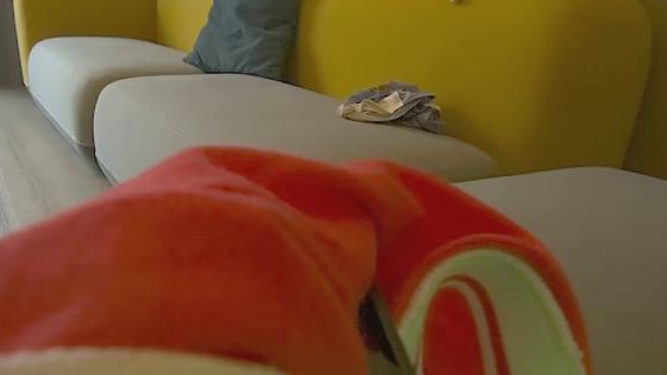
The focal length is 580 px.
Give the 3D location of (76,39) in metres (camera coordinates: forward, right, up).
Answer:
(2.478, -1.110, 0.640)

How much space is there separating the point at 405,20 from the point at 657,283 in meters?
0.946

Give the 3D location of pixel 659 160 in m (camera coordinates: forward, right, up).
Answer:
(1.214, 0.668, 0.055)

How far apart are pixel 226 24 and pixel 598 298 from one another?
5.161 ft

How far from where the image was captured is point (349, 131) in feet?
3.590

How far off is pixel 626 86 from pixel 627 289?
69.6cm

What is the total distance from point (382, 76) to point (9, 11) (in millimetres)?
2720

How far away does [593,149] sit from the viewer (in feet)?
3.809

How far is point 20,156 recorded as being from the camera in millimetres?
2005

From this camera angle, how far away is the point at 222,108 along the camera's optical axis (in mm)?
1275

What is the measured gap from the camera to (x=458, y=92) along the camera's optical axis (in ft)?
4.118

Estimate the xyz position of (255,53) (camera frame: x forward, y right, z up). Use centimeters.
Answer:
(174.8, -23.5, 40.3)

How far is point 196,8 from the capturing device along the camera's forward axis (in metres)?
2.355

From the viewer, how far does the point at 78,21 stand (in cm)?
267.7

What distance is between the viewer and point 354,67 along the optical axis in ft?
5.084

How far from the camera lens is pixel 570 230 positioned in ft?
2.327
